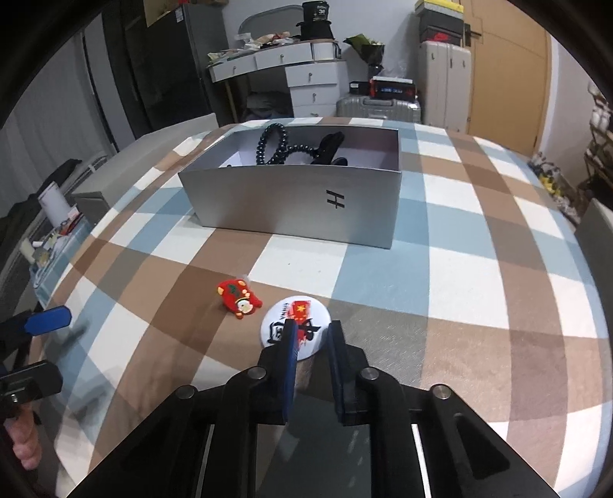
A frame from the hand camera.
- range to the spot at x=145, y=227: 24 cm
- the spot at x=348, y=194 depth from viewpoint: 15 cm
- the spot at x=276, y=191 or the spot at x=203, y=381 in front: The spot at x=203, y=381
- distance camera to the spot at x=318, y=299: 15 cm
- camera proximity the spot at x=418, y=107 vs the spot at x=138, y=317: The spot at x=138, y=317
